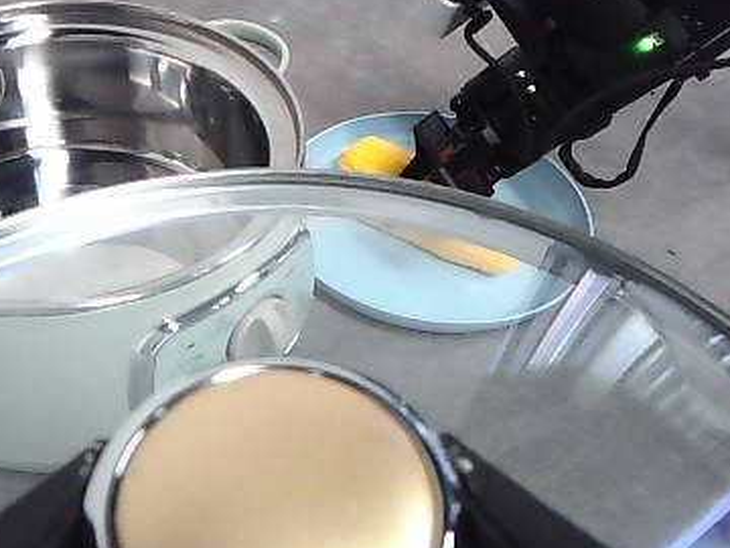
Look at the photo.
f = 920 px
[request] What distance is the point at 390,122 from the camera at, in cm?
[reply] 65.7 cm
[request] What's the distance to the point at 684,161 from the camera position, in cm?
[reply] 69.0 cm
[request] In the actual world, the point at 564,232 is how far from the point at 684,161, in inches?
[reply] 21.0 in
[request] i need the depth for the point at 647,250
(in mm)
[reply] 619 mm
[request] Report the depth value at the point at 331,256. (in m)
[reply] 0.514 m
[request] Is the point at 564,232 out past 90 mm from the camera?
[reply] yes
